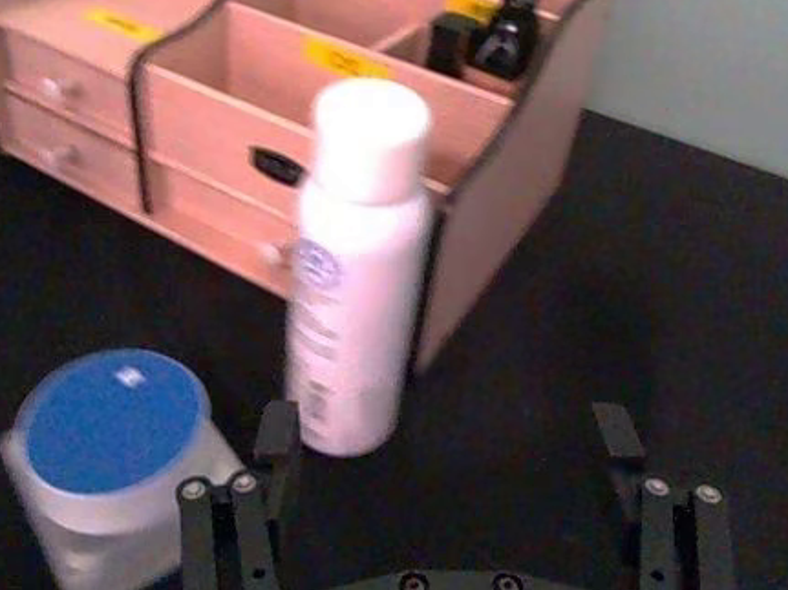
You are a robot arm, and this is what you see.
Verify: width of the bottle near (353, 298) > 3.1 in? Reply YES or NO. NO
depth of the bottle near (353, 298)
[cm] approx. 23.1 cm
